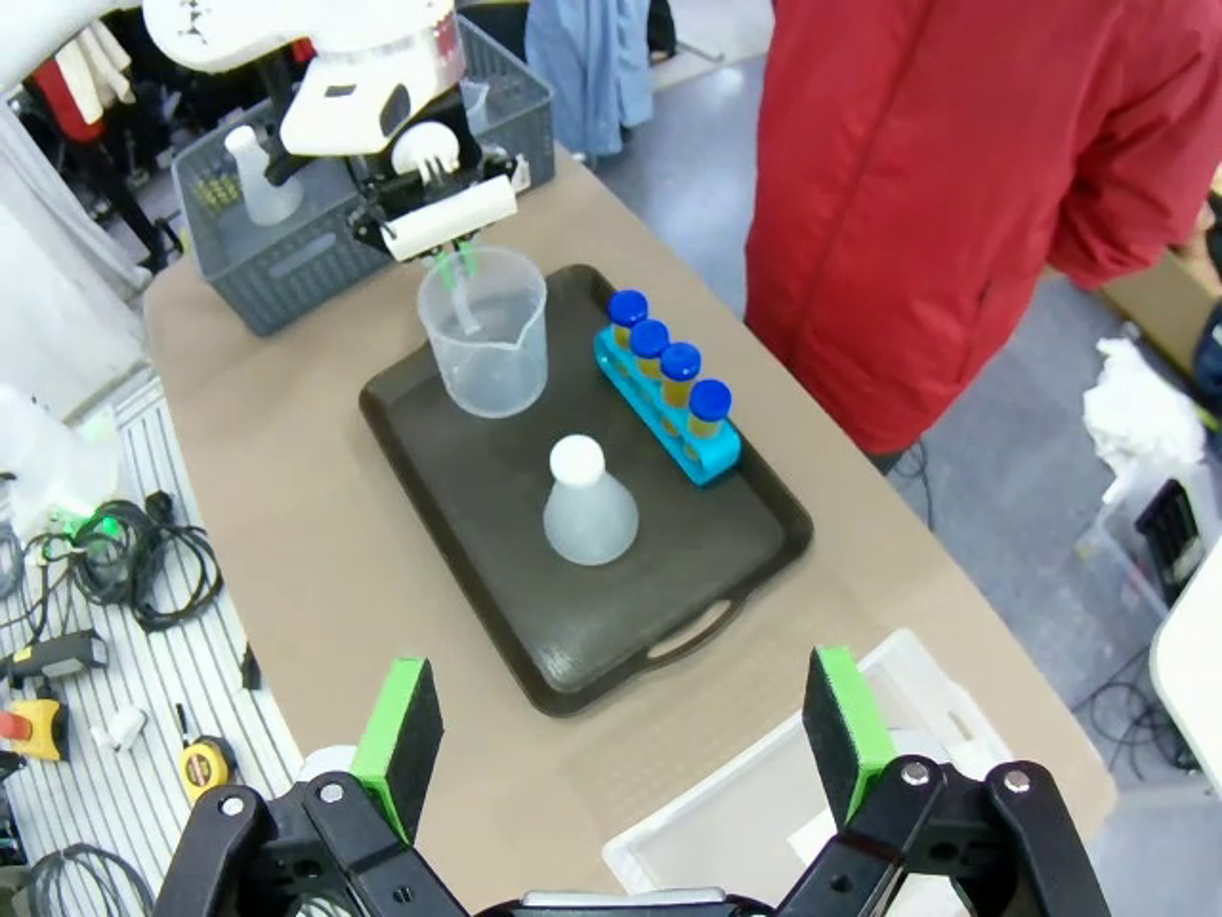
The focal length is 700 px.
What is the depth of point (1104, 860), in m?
1.14
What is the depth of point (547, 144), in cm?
76.5
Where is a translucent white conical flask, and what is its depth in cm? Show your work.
Pixel: (592, 520)
Opposite edges: (548, 500), (634, 500)
Apparent size = 634 − 548 = 86 px
Physical size ≈ 7.2 cm
Depth = focal length × physical size / apparent size = 700 × 7.2 / 86 = 58.6 cm
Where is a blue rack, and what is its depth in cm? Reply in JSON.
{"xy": [707, 459], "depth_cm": 58.9}
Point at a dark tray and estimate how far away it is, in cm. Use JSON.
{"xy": [575, 631], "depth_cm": 58.5}
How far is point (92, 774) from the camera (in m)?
0.66
